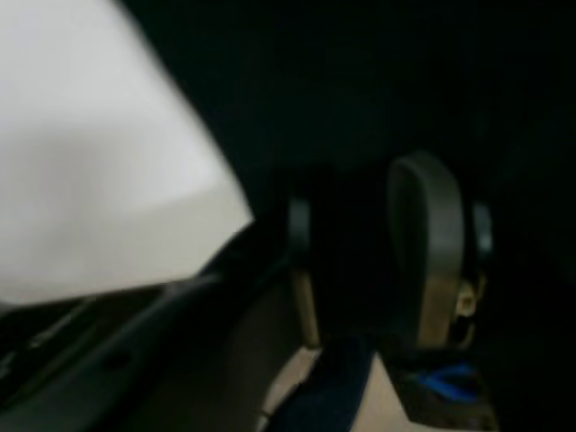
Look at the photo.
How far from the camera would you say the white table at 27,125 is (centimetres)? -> 20.8 centimetres
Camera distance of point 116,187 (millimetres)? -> 201 millimetres
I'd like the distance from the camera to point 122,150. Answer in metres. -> 0.187 metres
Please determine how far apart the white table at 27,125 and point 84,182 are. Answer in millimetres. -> 32 millimetres
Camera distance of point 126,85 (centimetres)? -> 17.0 centimetres
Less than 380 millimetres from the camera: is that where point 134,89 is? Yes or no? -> yes
